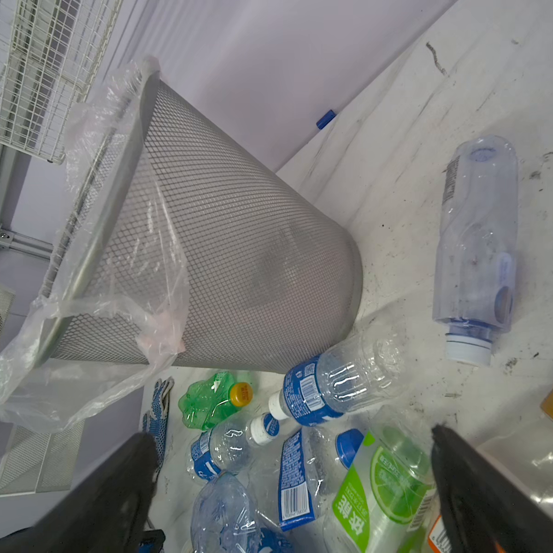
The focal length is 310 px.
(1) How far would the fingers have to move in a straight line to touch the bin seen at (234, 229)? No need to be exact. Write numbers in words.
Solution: Eighteen centimetres.
